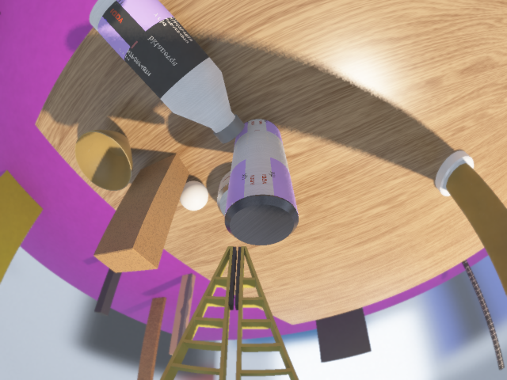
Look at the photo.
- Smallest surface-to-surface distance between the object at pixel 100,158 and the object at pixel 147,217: 5 millimetres
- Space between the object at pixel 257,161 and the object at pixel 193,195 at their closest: 67 millimetres
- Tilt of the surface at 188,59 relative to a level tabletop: 45°
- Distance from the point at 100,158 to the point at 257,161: 228 millimetres
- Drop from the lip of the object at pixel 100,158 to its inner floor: 44 millimetres
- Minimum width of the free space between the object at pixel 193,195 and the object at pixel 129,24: 79 millimetres
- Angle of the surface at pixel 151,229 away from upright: 0°
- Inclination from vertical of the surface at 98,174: 26°
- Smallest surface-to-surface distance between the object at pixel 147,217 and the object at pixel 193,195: 5 millimetres
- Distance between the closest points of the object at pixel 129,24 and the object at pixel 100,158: 71 millimetres
